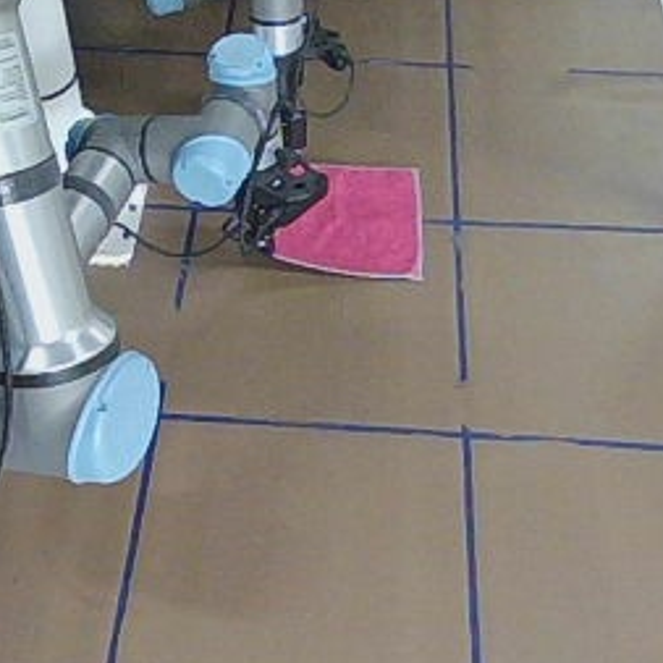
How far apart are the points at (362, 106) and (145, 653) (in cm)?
102.0
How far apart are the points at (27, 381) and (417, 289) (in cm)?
73.5
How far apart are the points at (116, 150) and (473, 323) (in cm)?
54.6
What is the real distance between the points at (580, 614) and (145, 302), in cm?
71.5
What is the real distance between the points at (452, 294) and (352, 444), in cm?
30.2
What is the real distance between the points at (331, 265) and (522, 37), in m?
0.692
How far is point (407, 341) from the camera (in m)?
1.323
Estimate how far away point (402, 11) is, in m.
1.788
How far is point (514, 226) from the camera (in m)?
1.458
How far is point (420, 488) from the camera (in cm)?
118.9
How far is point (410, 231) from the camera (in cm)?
144.5
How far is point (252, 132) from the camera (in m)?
1.070
